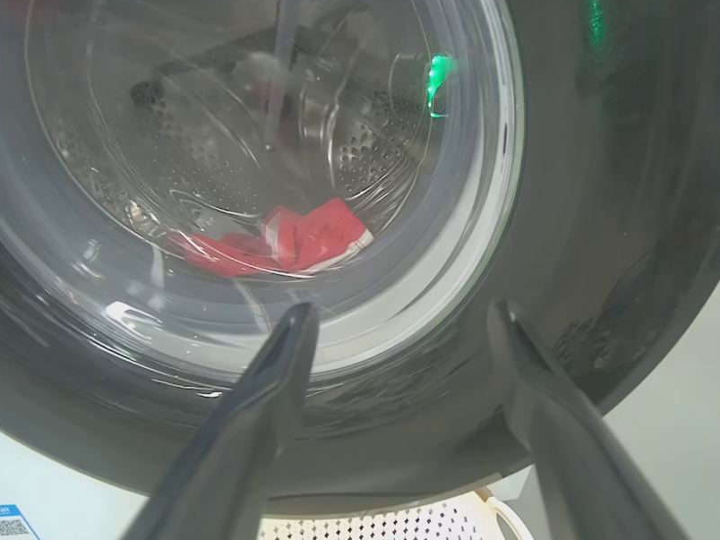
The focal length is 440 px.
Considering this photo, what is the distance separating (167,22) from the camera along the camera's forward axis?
0.298m

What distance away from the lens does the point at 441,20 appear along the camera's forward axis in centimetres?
26.8

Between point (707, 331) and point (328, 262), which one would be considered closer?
point (328, 262)

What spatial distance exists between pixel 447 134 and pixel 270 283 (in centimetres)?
19.1

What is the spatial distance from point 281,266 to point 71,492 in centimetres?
28.7

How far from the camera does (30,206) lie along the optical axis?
306 mm

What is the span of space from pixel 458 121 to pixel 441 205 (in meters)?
0.061

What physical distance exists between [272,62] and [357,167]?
0.318ft

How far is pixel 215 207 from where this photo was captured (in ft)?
1.230

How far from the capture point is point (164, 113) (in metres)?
0.333

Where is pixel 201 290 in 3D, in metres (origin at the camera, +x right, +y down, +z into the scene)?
(-0.126, 0.017, 0.361)

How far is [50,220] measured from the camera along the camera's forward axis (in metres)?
0.315

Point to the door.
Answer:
(634,199)

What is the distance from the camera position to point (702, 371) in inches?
31.15

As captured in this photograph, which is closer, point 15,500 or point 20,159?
point 20,159

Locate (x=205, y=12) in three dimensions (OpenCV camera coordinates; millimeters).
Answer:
(-101, -170, 293)

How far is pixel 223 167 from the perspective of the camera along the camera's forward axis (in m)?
0.361

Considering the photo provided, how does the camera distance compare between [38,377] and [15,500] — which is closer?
[38,377]
